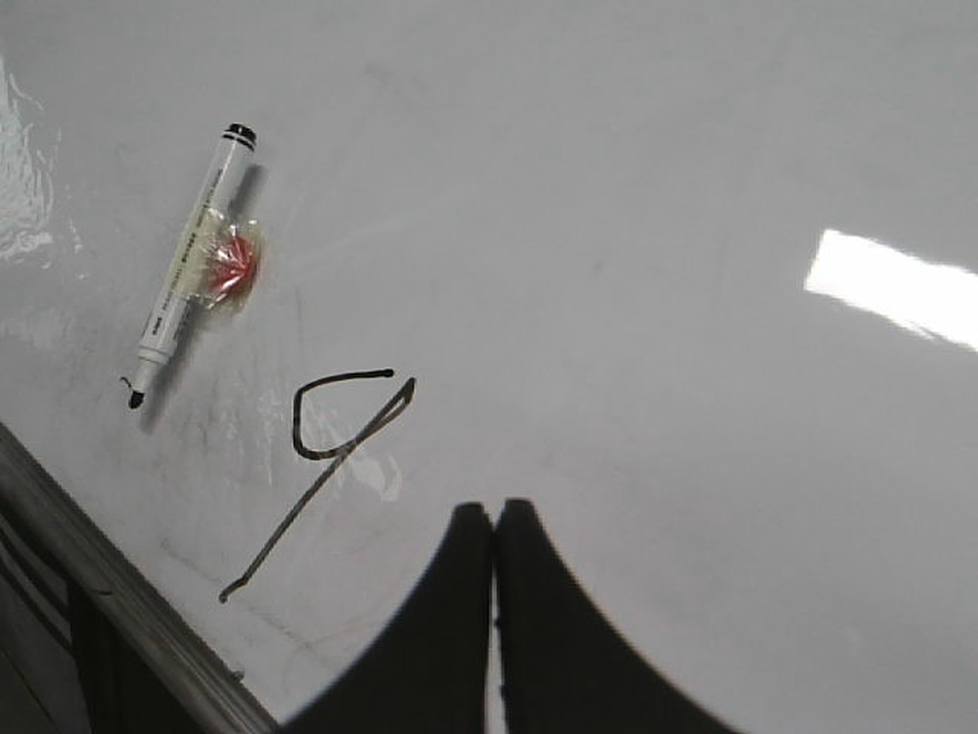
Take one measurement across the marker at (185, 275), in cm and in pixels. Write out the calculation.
Real size ≈ 14.2 cm
Edge pixels: (133, 407), (244, 126)
Apparent size = √((244 − 133)² + (407 − 126)²) = 302 px
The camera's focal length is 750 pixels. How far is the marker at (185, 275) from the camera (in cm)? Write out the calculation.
Depth = focal length × real size / apparent size = 750 × 14.2 / 302 = 35.3 cm
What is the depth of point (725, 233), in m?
0.280
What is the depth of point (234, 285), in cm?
36.1
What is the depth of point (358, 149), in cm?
36.5
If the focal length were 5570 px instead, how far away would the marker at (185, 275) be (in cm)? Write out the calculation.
Depth = focal length × real size / apparent size = 5570 × 14.2 / 302 = 261.9 cm
